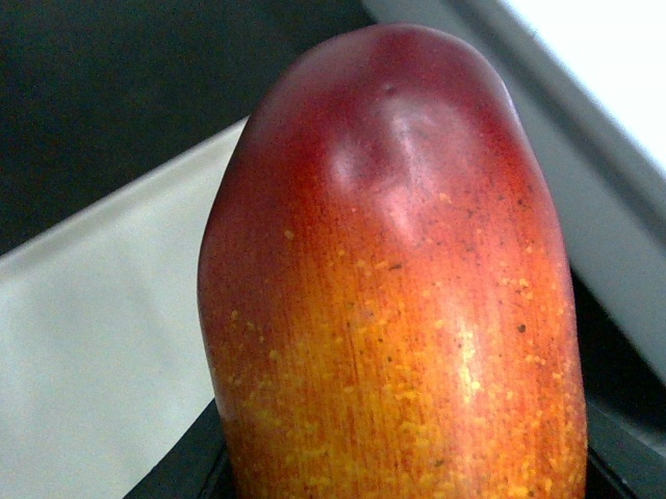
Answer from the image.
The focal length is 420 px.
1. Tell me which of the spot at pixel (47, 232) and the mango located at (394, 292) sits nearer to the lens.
The mango located at (394, 292)
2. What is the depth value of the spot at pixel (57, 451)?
About 7.7 in
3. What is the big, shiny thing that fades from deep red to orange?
a fruit, likely a mango
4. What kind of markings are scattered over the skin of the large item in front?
small yellow and dark specks
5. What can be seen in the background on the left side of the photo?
A plain, pale off-white surface is on the left, with a dark area above it.
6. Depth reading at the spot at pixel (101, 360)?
About 8.3 in
